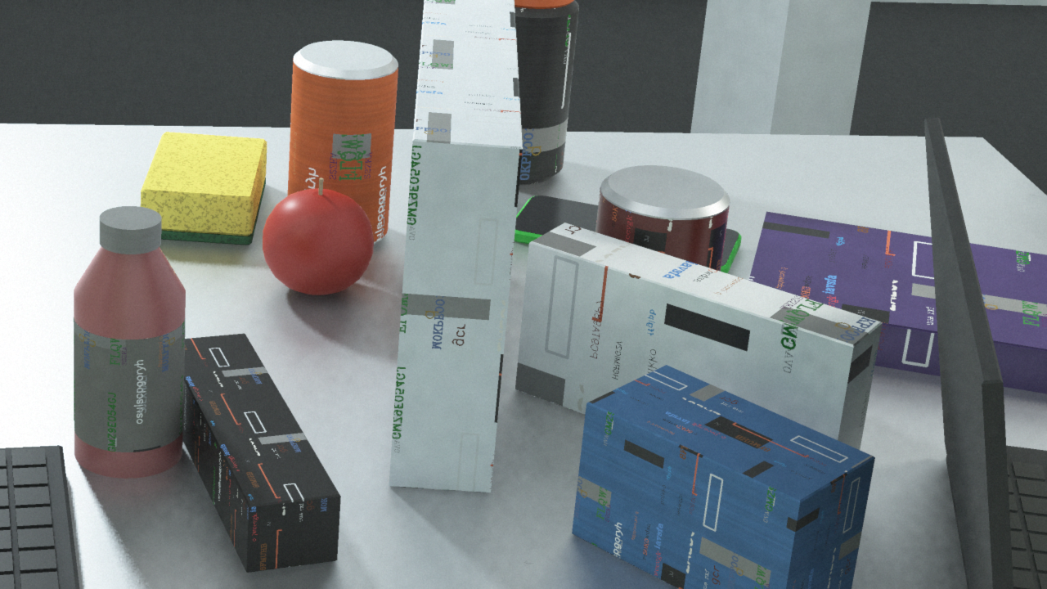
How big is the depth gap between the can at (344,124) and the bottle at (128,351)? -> 0.27 m
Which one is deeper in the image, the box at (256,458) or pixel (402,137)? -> Pixel (402,137)
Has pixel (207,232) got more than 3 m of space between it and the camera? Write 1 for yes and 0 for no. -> 0
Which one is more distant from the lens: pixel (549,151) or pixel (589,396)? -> Pixel (549,151)
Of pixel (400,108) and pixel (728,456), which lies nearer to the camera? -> Pixel (728,456)
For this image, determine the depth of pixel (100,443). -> 1.03 m
